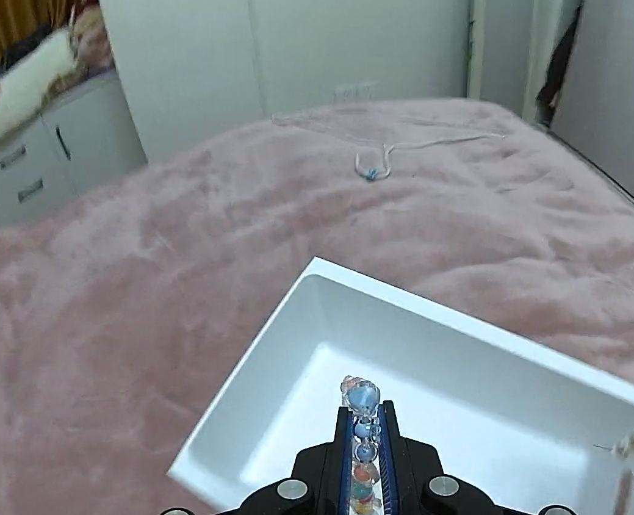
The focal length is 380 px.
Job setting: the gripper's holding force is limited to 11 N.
Between the white box at 452,329 and the pink blanket at 80,329, how far is it? In centimeters, please.
38.0 cm

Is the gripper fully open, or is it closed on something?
The gripper is closed on something.

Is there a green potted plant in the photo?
No, there isn't.

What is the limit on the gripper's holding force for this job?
11 N

Looking at this photo, is the white box at 452,329 farther from the camera than the pink blanket at 80,329? (Y/N)
N

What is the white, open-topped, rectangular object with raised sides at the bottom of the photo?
It is a white box or tray.

